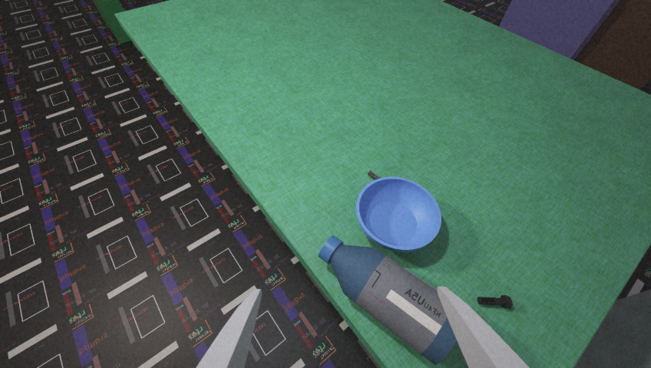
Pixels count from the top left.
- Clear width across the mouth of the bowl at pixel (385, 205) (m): 0.096 m
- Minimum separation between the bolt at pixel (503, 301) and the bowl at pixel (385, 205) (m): 0.078 m
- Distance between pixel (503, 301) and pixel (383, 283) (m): 0.150 m
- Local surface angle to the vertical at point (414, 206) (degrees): 47 degrees
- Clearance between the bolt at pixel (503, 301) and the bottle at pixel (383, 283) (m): 0.039 m
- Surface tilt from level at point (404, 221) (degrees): 0 degrees
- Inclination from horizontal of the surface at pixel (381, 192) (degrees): 50 degrees
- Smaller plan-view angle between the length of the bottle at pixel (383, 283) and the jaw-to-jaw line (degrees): 38 degrees
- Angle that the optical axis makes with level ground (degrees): 54 degrees
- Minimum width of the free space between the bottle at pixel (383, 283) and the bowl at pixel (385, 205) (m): 0.009 m
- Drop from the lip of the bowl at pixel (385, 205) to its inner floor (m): 0.029 m
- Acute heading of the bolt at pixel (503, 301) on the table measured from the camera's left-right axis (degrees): 2 degrees
